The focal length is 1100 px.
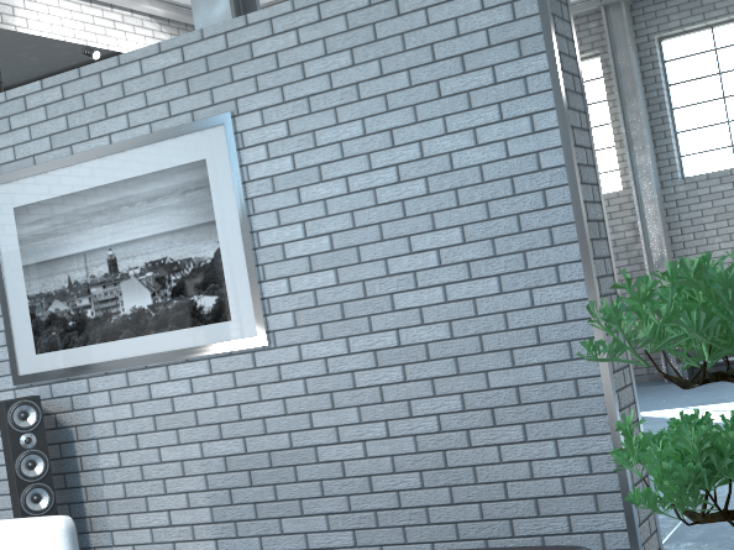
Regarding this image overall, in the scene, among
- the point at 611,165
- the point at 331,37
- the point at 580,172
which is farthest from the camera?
the point at 611,165

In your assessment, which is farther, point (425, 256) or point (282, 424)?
point (282, 424)

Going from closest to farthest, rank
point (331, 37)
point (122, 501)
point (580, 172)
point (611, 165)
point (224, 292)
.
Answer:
point (580, 172)
point (331, 37)
point (224, 292)
point (122, 501)
point (611, 165)

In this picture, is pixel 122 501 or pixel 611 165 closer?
pixel 122 501

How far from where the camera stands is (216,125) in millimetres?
4758

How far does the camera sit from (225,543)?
4864 mm

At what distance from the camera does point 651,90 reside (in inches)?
437

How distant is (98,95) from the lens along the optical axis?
5.09 m

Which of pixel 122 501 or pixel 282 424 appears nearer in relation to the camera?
pixel 282 424

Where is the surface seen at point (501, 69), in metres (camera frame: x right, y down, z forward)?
(0.51, -0.78, 4.14)

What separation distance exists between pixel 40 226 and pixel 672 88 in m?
7.74

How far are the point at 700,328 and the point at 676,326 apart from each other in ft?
0.11

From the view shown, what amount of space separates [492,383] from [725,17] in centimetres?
780

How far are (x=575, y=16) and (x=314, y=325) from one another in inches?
309

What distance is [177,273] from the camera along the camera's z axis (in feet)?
16.1

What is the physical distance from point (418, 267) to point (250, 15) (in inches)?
51.8

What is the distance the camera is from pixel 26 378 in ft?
17.6

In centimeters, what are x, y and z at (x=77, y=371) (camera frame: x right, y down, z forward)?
(-135, 45, 520)

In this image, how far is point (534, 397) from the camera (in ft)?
13.6

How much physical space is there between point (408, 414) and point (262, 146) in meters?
1.29

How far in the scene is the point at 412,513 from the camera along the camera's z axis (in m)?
4.41

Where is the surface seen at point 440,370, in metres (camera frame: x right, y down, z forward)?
(0.29, 0.38, 4.32)

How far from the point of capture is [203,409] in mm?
4889
